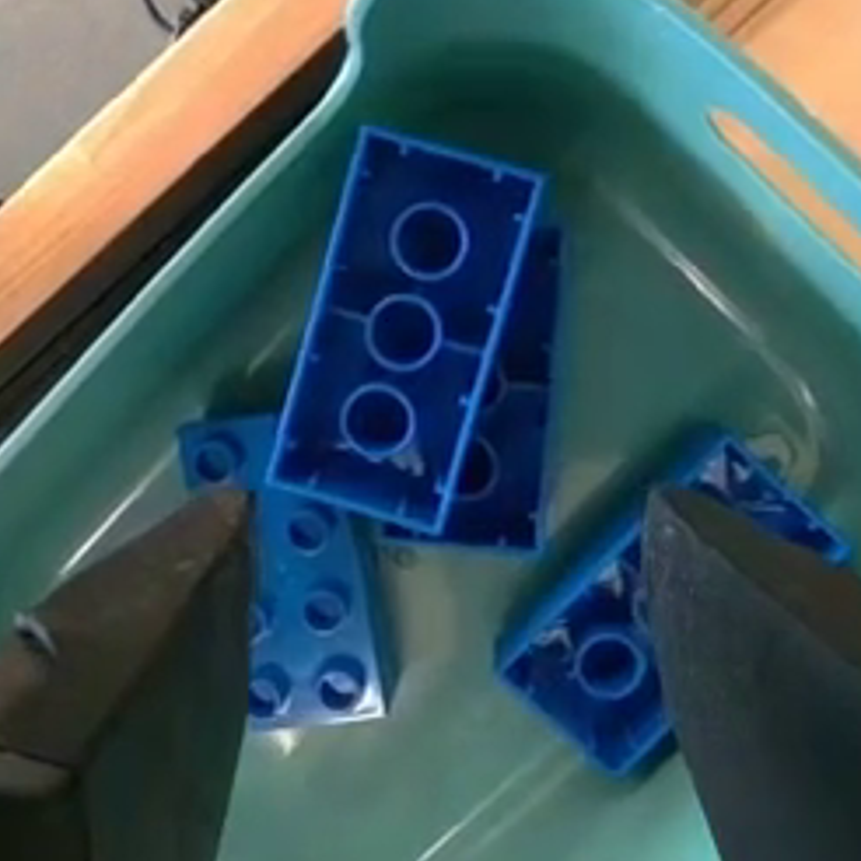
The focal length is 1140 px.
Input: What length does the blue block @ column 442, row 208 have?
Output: 6.4 cm
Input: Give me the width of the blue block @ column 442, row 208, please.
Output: 3.2 cm
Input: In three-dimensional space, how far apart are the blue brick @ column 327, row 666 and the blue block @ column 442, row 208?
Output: 9.6 cm
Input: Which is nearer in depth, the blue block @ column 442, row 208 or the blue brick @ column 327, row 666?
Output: the blue block
